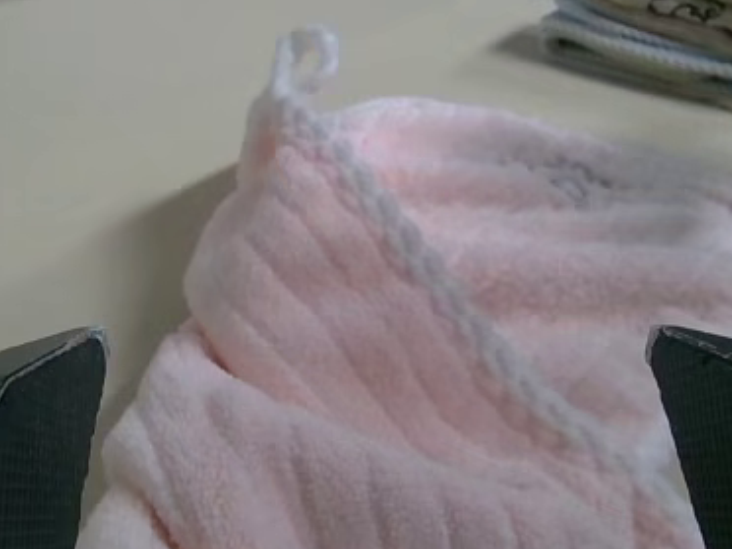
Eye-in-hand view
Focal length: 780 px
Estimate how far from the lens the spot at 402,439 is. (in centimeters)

The camera is 18.2 cm from the spot at 402,439.

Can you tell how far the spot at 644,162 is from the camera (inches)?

About 15.5 in from the camera.

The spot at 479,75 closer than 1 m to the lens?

Yes.

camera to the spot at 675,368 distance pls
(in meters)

About 0.098 m.

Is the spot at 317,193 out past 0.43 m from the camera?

No.

